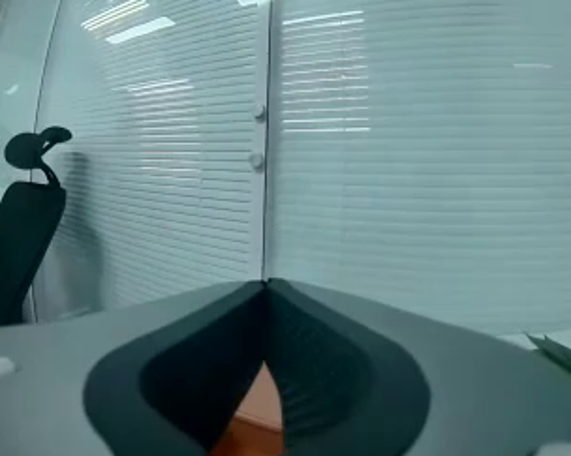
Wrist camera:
Where along the depth axis is the spot at (487, 323), counting from the camera?
A: 83.3 cm
B: 50.3 cm

B

Estimate how far the spot at (173, 164) lies from the spot at (243, 184) in the physical scene.
A: 30.8 cm
B: 47.1 cm
C: 20.2 cm
D: 13.2 cm

C

For my depth test, please say which of the spot at (23, 167) and the spot at (10, 76) is the farther object.
A: the spot at (10, 76)
B: the spot at (23, 167)

A

How much distance separates the camera from the spot at (263, 229)?
A: 87.7 cm
B: 60.5 cm
C: 41.8 cm

B

Find the distance between the spot at (243, 184) and the camera.
A: 60.7 cm
B: 29.5 cm

A

Need depth of the spot at (151, 228) from the camera.
A: 125.7 cm
B: 71.6 cm

B

